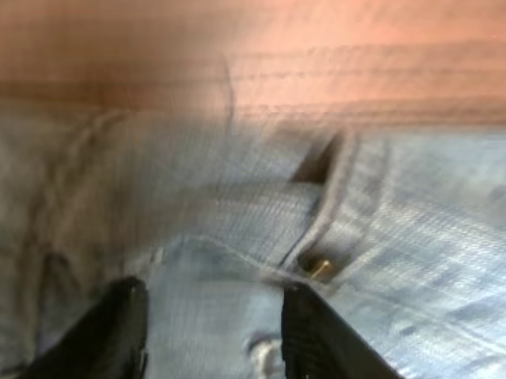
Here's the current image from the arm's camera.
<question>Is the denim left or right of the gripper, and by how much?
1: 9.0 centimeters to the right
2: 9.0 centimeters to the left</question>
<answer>1</answer>
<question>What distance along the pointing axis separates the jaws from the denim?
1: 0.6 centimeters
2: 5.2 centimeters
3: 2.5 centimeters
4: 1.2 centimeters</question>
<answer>2</answer>
